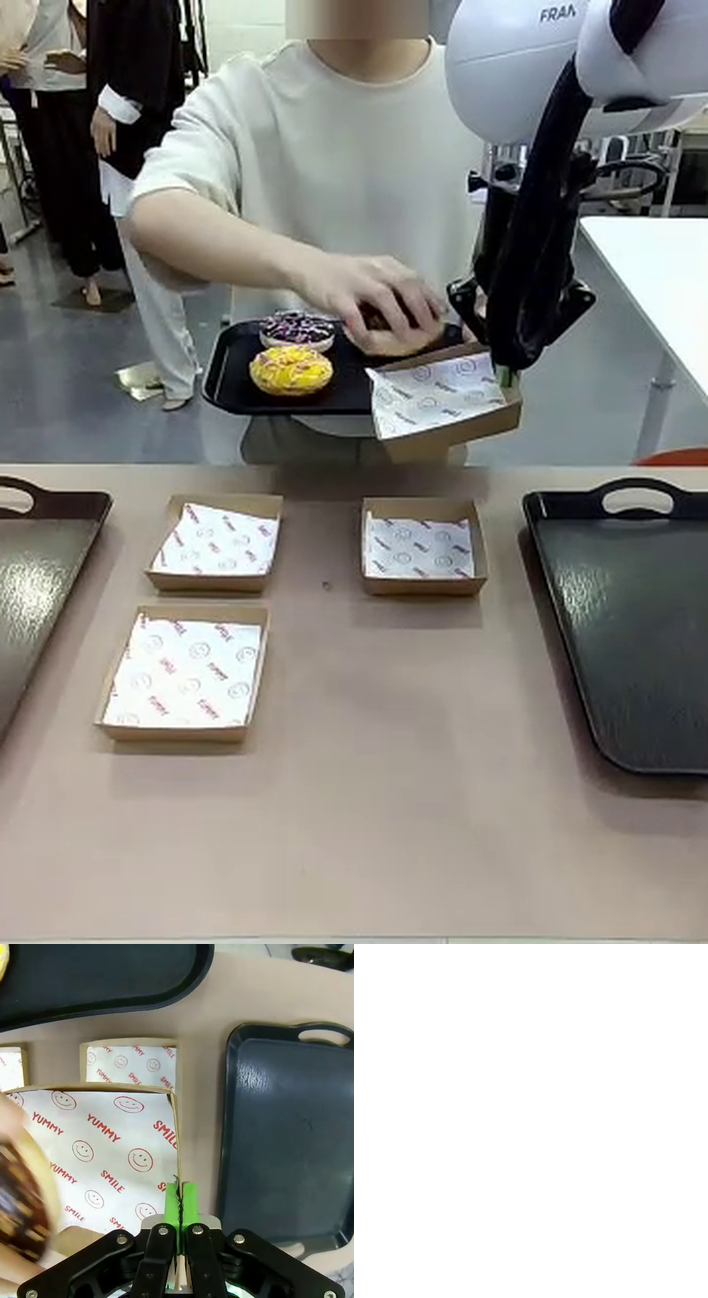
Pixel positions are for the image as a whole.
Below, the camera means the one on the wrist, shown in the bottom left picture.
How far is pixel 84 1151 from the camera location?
16.0 cm

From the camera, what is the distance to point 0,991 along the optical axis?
31.2cm

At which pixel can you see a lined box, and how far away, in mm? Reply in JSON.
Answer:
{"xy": [101, 1158], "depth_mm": 160}

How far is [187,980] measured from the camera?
0.301 meters

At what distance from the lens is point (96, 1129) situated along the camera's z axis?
154 millimetres

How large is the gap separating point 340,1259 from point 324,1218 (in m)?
0.169

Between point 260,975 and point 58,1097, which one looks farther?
point 260,975

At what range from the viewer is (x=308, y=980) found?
0.308 metres

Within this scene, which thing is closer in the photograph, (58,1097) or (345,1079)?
(58,1097)

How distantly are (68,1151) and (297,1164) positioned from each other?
34.7cm

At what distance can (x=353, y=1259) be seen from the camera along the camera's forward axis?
0.467 m

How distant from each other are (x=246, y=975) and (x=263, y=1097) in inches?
6.69

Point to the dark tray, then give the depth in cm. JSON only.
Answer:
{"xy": [300, 1128], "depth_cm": 37.0}

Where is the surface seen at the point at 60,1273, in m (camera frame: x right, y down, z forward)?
(-0.039, 0.051, 0.074)

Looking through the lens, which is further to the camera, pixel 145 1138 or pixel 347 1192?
pixel 347 1192

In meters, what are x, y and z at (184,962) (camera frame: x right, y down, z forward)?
(0.008, -0.200, 0.297)

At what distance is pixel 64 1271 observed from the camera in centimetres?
7.6

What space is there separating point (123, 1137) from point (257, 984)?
286 mm

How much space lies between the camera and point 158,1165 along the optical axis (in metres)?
0.157
